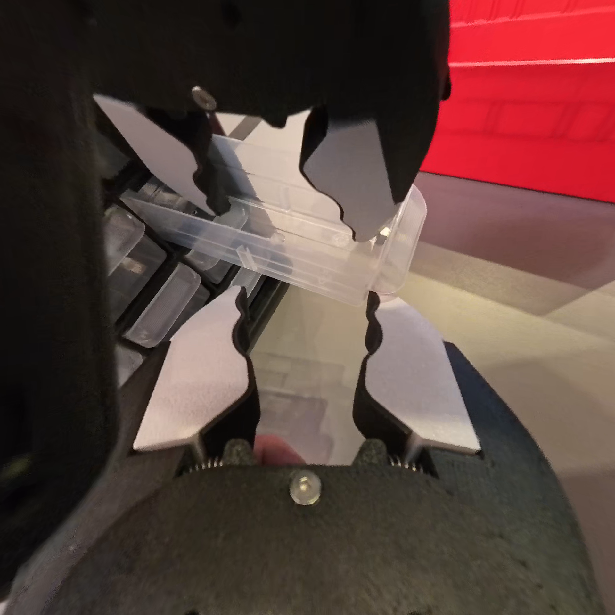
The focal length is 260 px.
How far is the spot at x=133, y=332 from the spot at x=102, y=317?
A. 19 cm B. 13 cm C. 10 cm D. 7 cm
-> B
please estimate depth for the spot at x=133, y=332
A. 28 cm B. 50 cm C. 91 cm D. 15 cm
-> D
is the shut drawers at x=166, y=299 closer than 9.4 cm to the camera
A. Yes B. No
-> B
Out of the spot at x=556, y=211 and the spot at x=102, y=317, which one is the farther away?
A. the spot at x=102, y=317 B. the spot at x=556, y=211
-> B
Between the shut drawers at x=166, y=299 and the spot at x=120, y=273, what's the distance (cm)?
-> 3 cm.
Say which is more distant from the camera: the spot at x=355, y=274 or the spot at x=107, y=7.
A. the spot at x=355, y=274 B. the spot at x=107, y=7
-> A
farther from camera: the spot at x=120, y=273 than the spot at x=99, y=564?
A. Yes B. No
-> A
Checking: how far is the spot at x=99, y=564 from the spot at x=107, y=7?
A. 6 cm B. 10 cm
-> B
